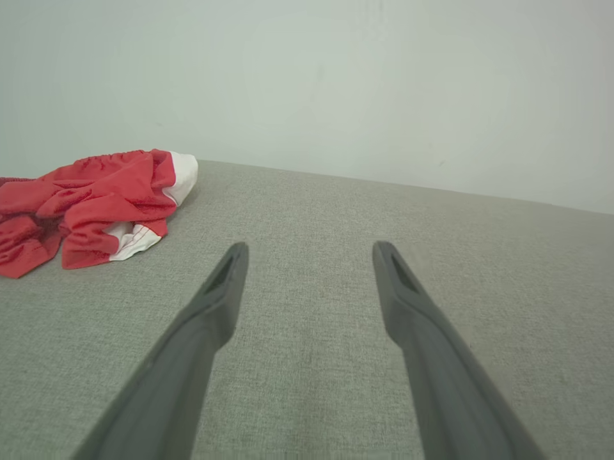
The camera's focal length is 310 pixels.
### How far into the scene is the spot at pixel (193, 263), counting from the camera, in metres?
About 0.257 m

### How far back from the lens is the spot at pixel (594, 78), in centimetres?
About 53.6 cm

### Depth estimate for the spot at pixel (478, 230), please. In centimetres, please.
About 35.6 cm

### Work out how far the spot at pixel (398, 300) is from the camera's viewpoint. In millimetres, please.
About 81 mm

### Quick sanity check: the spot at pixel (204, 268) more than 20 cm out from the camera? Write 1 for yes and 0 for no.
1

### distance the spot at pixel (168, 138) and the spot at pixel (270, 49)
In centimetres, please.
About 26.0 cm

